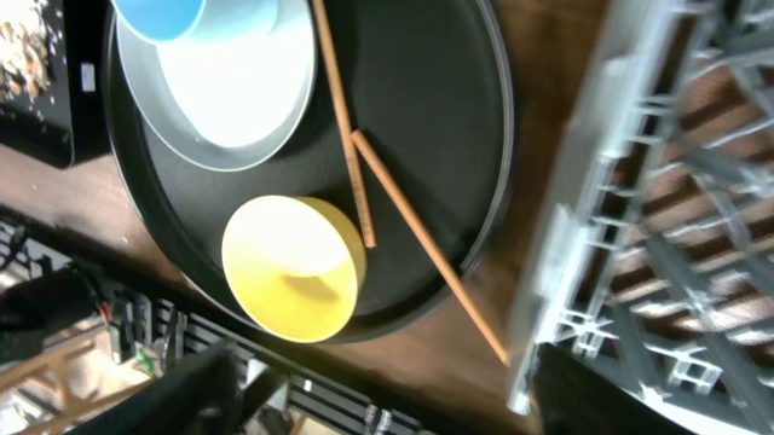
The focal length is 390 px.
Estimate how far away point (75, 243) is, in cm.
47.0
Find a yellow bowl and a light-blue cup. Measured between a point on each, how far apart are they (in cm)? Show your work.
Yellow bowl: at (294, 251), depth ≈ 35.0 cm
Light-blue cup: at (162, 19), depth ≈ 23.2 cm
Difference in the image plane ≈ 15.8 cm
Depth difference = 35.0 - 23.2 = 11.8 cm
Distance = sqrt(difference in the image plane^2 + depth difference^2) = sqrt(15.8^2 + 11.8^2) = 19.7 cm
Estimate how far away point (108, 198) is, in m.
0.43
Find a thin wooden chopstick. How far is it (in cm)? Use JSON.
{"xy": [360, 143], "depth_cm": 29.5}
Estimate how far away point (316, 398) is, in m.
0.38
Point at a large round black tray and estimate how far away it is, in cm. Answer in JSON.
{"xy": [420, 48], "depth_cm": 26.7}
